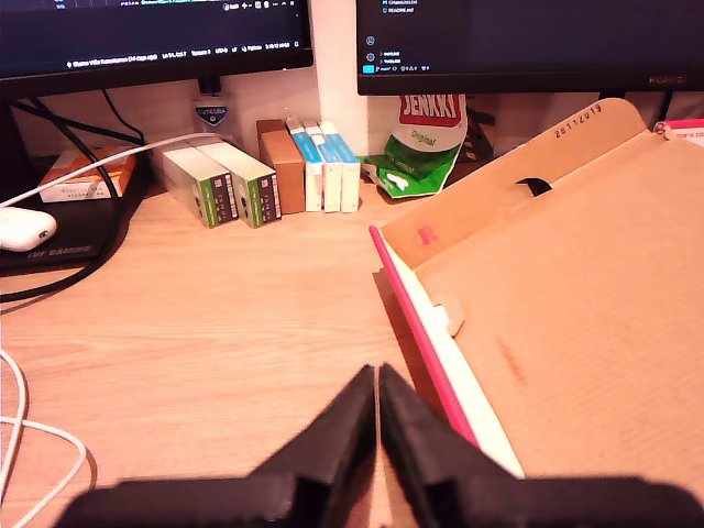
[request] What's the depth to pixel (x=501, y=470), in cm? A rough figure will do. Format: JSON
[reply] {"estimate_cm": 8}
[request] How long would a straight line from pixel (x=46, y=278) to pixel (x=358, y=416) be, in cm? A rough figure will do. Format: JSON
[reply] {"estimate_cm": 40}
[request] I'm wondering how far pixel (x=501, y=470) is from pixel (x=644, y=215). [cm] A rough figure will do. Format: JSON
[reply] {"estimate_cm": 28}
